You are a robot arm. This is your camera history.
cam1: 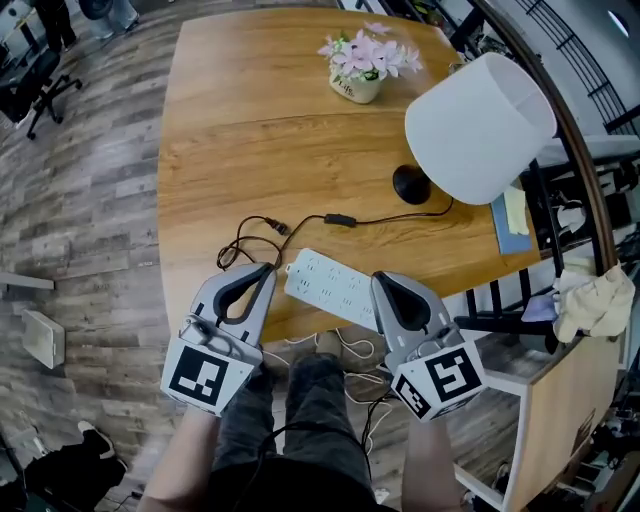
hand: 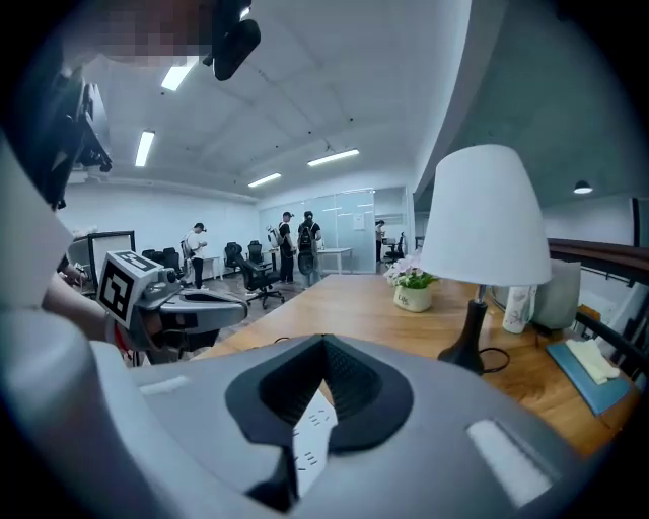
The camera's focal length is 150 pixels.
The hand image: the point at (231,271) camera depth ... 4.69 metres
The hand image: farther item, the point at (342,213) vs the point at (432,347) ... The point at (342,213)
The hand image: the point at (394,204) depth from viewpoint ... 4.12 metres
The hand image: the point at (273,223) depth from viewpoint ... 5.11 metres
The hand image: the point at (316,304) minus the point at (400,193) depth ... -3.30 metres
